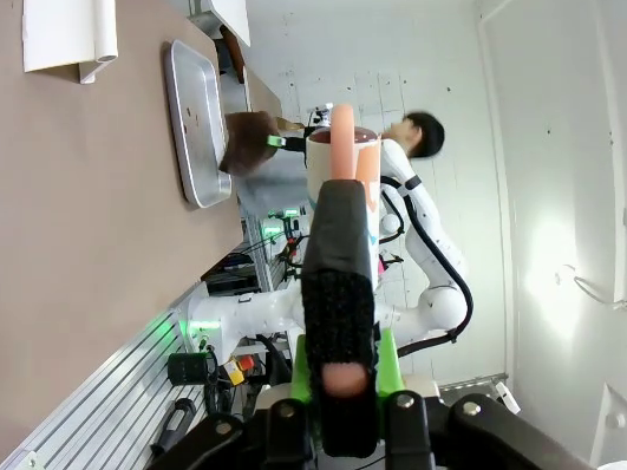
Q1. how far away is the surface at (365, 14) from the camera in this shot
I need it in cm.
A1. Roughly 379.0 cm

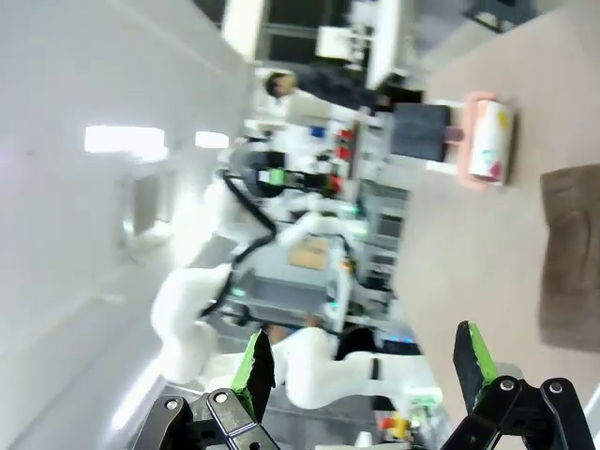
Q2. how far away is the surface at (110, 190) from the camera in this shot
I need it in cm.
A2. Roughly 225.9 cm

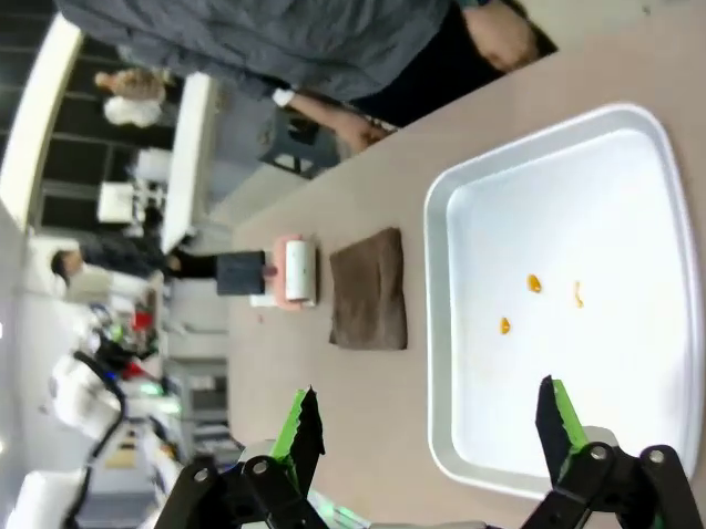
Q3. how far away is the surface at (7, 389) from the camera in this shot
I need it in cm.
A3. Roughly 340.4 cm

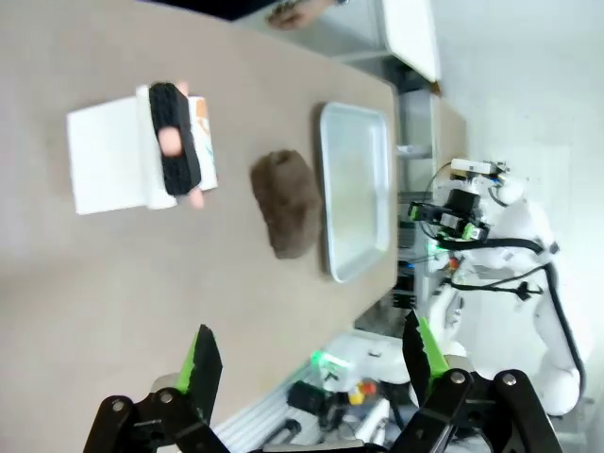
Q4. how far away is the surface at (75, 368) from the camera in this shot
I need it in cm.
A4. Roughly 28.5 cm

